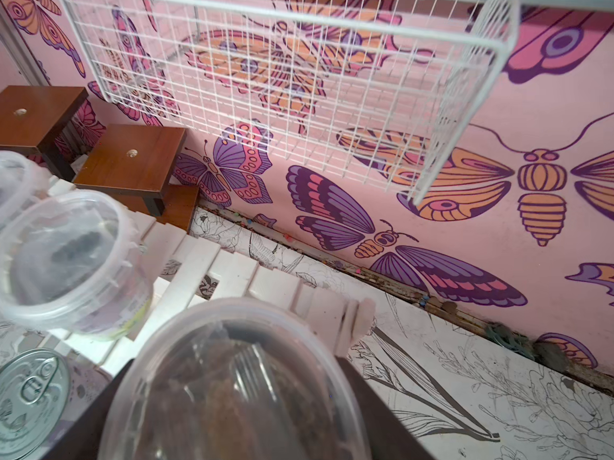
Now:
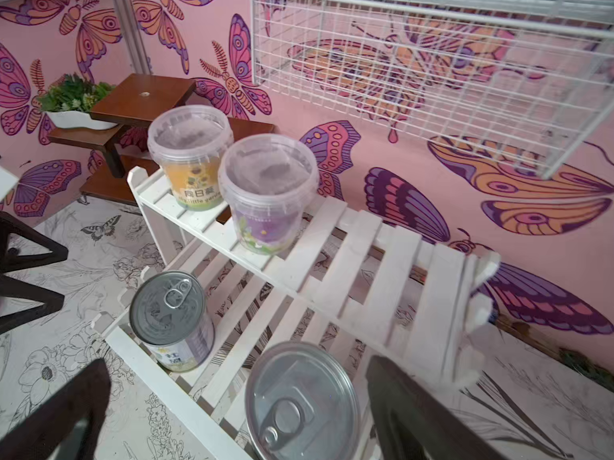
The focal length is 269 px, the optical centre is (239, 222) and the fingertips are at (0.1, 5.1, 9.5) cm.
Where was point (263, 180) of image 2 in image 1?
[56, 267]
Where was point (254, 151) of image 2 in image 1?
[54, 217]
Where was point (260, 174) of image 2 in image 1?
[52, 257]
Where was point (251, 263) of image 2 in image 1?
[91, 355]
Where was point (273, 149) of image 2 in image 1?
[82, 210]
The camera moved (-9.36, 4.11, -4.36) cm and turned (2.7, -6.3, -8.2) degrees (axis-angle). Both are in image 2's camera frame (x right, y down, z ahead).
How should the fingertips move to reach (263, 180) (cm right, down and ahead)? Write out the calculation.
Same point in image 1: (56, 267)
Lens distortion: small
With the camera's turn undone = (56, 267) rotated by (-2.7, 6.3, 8.2) degrees = (90, 254)
Parallax in x = 90 - 263 = -173 px
Pixels from centre = 90 - 239 = -149 px
Depth = (focal length * move right - pixels from centre * move ahead) / parallax = (269 * (-9.36) - (-149) * (-4.36)) / (-173) = (-2517.84 - 649.64) / (-173) = -3167.48 / (-173) = 18.3 cm
Right of the camera ≈ 1.7 cm
Down from the camera ≈ -2.7 cm
From the fingertips = (right, down, depth) - fingertips = (1.7, -2.7, 18.3) - (0.1, 5.1, 9.5) = (1.6, -7.8, 8.8) cm
Is that point where the fingertips would close? no
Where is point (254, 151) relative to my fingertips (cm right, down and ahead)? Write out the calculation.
Same point in image 1: (54, 217)
Lens distortion: small
With the camera's turn undone = (54, 217) rotated by (-2.7, 6.3, 8.2) degrees = (96, 207)
Parallax in x = 96 - 254 = -158 px
Pixels from centre = 96 - 239 = -143 px
Depth = (focal length * move right - pixels from centre * move ahead) / parallax = (269 * (-9.36) - (-143) * (-4.36)) / (-158) = (-2517.84 - 623.48) / (-158) = -3141.32 / (-158) = 19.9 cm
Right of the camera ≈ 1.1 cm
Down from the camera ≈ -4.9 cm
From the fingertips = (right, down, depth) - fingertips = (1.1, -4.9, 19.9) - (0.1, 5.1, 9.5) = (1.0, -10.0, 10.4) cm
Is that point where the fingertips would close? no
